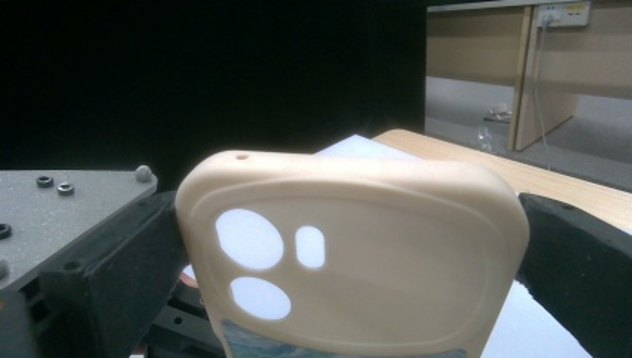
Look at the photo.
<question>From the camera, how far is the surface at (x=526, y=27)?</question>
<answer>Approximately 137.3 centimeters.</answer>
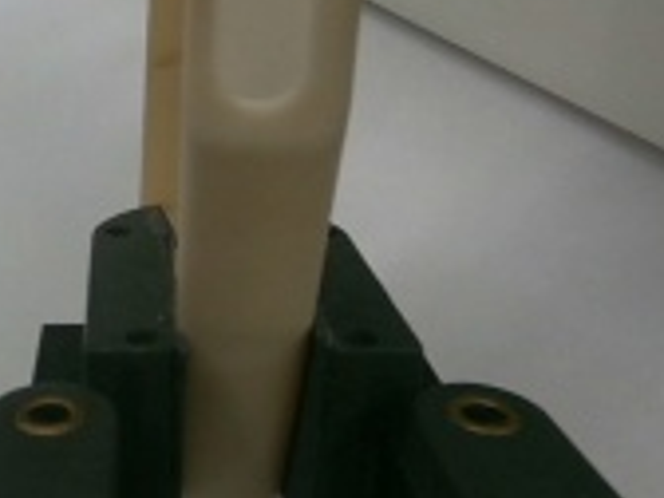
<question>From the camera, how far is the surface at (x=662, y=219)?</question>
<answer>Approximately 27.0 centimeters.</answer>
